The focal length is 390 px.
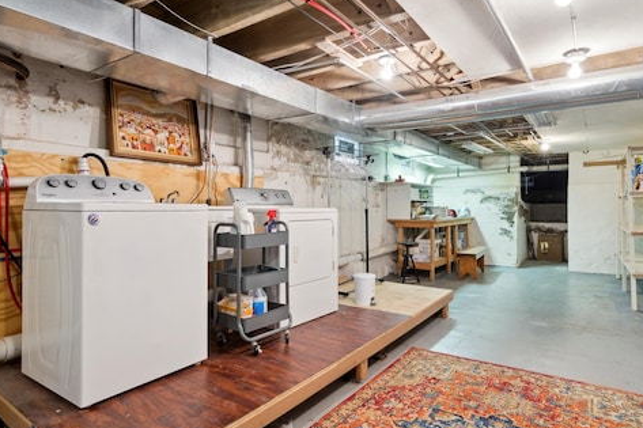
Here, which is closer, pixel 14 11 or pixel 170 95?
pixel 14 11

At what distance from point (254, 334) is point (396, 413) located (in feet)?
3.64

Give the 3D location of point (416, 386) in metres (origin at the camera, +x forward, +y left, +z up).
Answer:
(2.59, -0.62, -1.13)

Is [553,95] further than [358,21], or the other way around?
[553,95]

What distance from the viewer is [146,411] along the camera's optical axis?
1798 mm

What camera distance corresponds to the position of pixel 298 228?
3.11m

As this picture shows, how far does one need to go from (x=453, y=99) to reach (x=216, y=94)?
85.5 inches

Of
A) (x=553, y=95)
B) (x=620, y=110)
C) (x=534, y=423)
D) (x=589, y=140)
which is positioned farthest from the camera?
(x=589, y=140)

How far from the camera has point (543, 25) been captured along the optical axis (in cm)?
235

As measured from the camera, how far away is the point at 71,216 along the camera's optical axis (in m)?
1.80

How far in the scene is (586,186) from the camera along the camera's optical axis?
7505 mm

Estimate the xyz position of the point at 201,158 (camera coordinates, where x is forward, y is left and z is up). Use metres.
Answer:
(3.40, 1.05, 0.49)

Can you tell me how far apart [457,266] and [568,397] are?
15.7ft

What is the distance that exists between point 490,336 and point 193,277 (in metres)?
2.79

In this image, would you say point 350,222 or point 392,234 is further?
point 392,234

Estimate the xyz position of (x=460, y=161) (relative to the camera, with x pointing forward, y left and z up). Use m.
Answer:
(7.58, -2.71, 1.05)

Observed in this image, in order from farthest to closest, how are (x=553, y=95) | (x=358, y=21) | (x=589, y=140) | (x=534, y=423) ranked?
(x=589, y=140)
(x=553, y=95)
(x=358, y=21)
(x=534, y=423)

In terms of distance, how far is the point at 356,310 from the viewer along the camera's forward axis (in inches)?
141

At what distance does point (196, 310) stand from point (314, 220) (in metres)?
1.30

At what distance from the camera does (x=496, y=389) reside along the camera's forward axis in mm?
2549

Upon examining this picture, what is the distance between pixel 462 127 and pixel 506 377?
389 cm

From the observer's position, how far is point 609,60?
333 centimetres

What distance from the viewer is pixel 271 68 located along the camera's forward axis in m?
3.29
